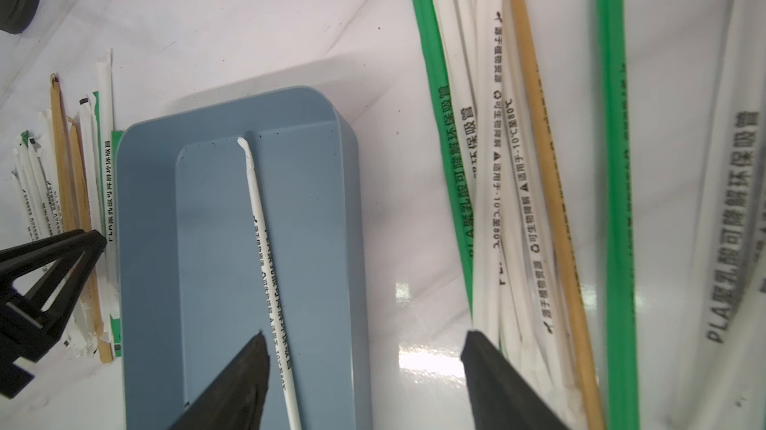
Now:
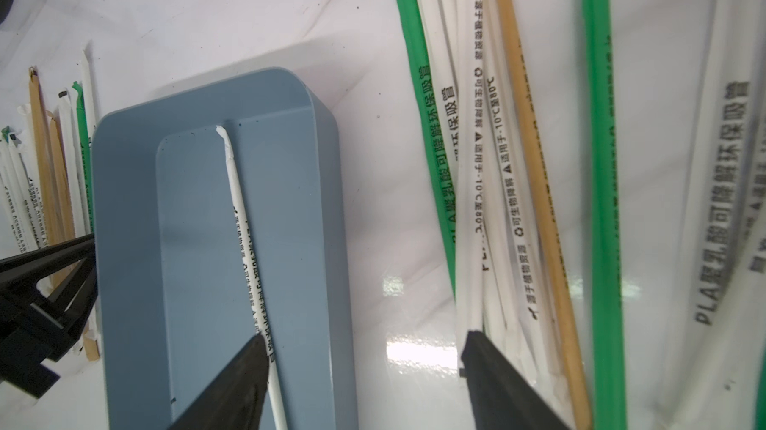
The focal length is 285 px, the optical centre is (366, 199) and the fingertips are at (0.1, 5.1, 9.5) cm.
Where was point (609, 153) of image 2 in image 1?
[623, 175]
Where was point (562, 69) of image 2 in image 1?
[578, 94]
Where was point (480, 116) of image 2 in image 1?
[499, 137]
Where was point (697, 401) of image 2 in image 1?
[709, 417]
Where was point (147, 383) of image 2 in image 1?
[162, 386]
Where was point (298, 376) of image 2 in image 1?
[313, 383]
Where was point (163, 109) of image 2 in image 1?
[186, 121]
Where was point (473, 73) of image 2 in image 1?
[492, 96]
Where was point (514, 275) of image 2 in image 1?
[530, 289]
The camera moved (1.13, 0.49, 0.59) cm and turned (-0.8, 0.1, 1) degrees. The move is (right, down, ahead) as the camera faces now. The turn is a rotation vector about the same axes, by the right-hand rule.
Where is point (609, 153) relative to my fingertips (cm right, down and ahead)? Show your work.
In image 1: (623, 175)
Lens distortion: small, but non-square pixels can throw off triangulation
Estimated depth ≈ 12.7 cm
Right of the camera ≈ 10.9 cm
Down from the camera ≈ -1.9 cm
Offset = (right, down, depth) − fingertips = (10.9, -1.9, 12.7) − (0.1, 5.1, 9.5) = (10.8, -7.0, 3.2) cm
Between the fingers? no
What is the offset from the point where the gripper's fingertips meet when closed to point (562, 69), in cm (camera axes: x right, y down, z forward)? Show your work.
In image 1: (578, 94)
Lens distortion: small, but non-square pixels can throw off triangulation
Estimated depth ≈ 13.6 cm
Right of the camera ≈ 9.4 cm
Down from the camera ≈ -5.8 cm
Offset = (right, down, depth) − fingertips = (9.4, -5.8, 13.6) − (0.1, 5.1, 9.5) = (9.3, -10.9, 4.1) cm
Between the fingers? no
